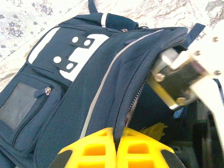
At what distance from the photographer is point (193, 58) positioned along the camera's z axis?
0.274 ft

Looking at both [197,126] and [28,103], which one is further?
[28,103]

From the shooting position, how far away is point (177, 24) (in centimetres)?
37.7

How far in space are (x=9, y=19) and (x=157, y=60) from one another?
1.470 ft

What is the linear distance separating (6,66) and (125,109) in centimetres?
45.5

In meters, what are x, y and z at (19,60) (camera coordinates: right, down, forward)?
(-0.271, -0.070, 0.401)

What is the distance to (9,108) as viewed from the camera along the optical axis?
255 mm

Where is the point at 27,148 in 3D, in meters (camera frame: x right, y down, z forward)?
(-0.123, 0.094, 0.199)

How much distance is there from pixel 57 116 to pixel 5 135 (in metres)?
0.12

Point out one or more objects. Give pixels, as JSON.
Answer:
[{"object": "backpack", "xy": [70, 87]}]

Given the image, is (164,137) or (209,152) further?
(164,137)

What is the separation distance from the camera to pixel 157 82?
0.10 m

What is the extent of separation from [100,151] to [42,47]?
0.29m

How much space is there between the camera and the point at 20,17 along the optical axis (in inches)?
15.23

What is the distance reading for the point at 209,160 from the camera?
86 millimetres

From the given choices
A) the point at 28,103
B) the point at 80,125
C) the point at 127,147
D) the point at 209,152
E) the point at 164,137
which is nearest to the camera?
the point at 127,147

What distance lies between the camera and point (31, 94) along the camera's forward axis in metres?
0.25

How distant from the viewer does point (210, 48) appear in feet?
0.27
